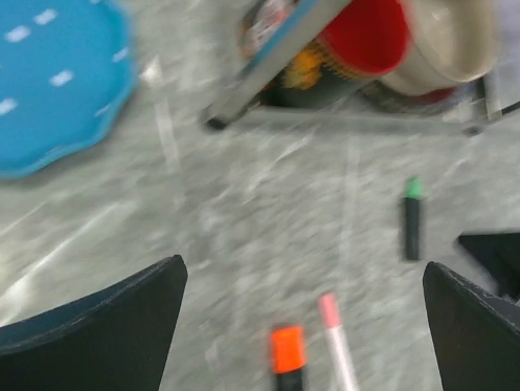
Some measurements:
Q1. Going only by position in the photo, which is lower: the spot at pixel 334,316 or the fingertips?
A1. The spot at pixel 334,316

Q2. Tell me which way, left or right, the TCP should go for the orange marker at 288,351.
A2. Left

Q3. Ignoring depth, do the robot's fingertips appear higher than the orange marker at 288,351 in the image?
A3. Yes

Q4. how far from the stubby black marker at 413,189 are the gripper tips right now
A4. 348 mm

